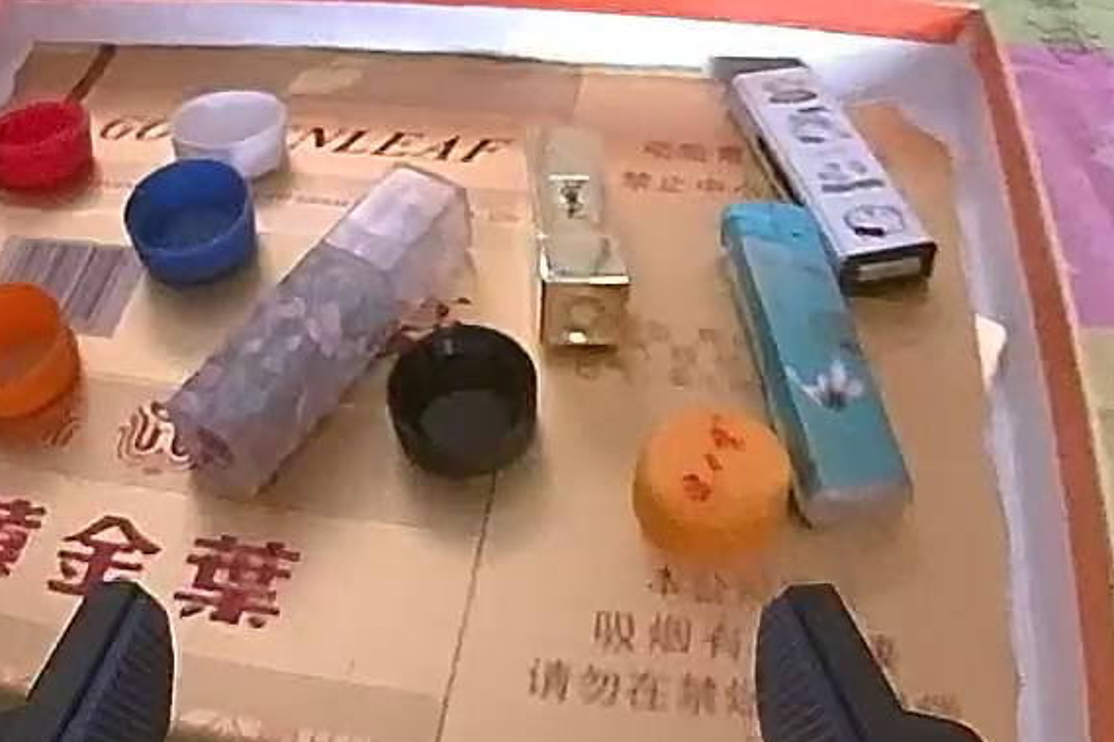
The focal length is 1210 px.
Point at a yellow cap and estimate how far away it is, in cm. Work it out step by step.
Position in the image: (707, 474)
Endpoints: (631, 487), (791, 487)
Apparent size = 791 - 631 = 160 px
True size ≈ 3.0 cm
Depth = focal length · true size / apparent size = 1210 · 3.0 / 160 = 22.7 cm
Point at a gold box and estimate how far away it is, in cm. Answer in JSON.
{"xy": [580, 251], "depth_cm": 24.9}
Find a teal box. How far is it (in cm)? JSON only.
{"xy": [811, 363], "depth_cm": 23.6}
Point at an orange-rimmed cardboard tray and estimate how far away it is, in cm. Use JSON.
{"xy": [1056, 441], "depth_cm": 21.2}
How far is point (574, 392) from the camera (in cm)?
25.0
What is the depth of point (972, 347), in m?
0.252
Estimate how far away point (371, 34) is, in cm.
34.3
